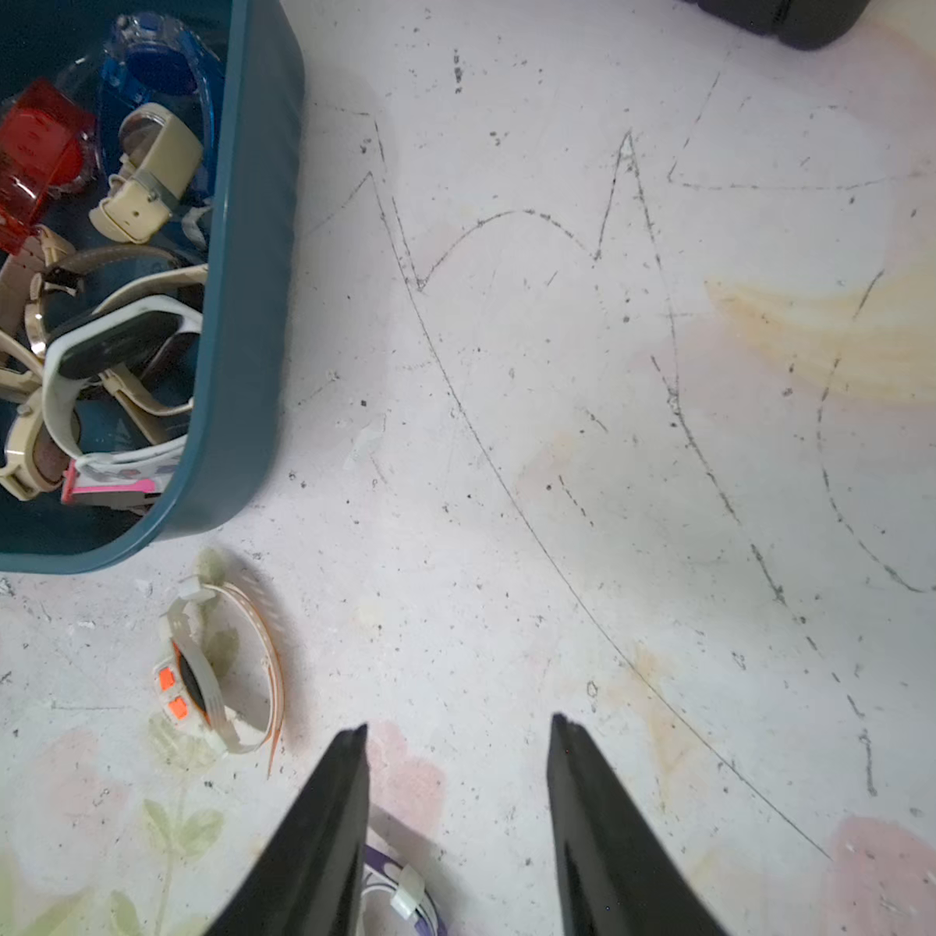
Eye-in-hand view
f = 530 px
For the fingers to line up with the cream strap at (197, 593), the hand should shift 0.102 metres left.
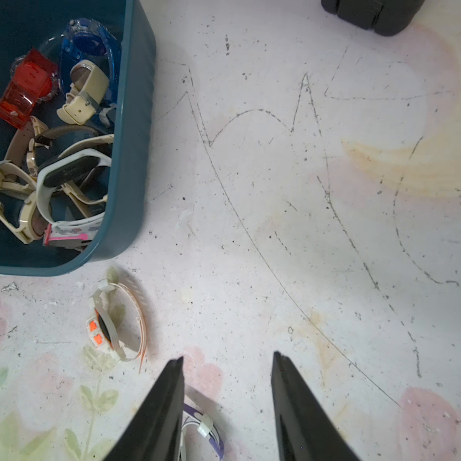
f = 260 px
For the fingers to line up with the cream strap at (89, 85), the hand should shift 0.112 metres left.
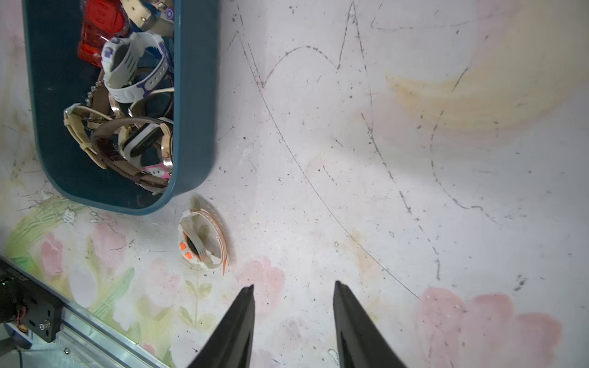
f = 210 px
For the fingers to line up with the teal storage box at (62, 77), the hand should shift 0.235 metres left.
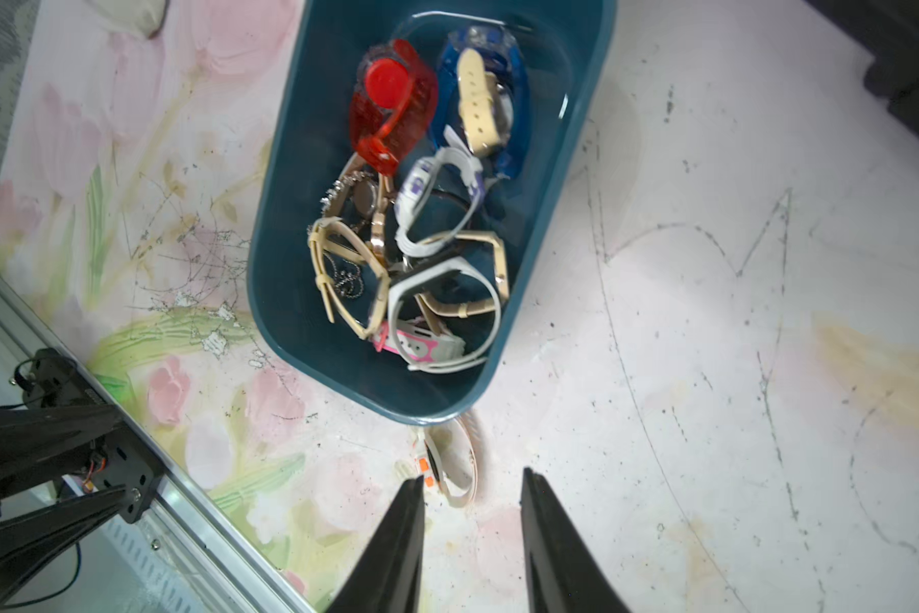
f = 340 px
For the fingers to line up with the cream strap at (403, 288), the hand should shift 0.039 metres left.
